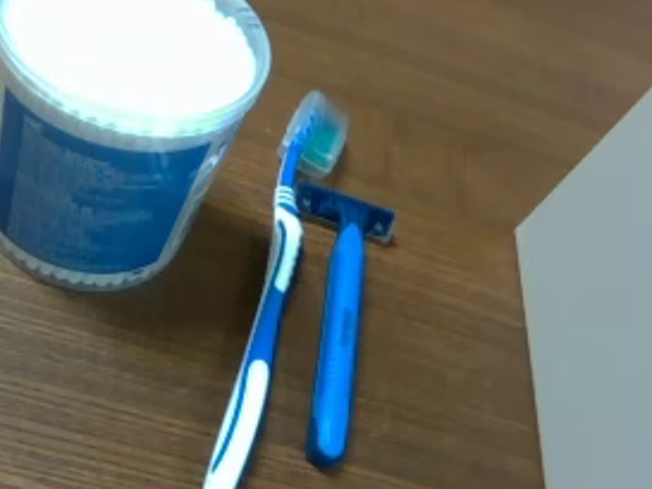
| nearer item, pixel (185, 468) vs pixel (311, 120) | pixel (185, 468) |
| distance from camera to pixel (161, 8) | 23 cm |
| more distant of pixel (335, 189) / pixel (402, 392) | pixel (335, 189) |
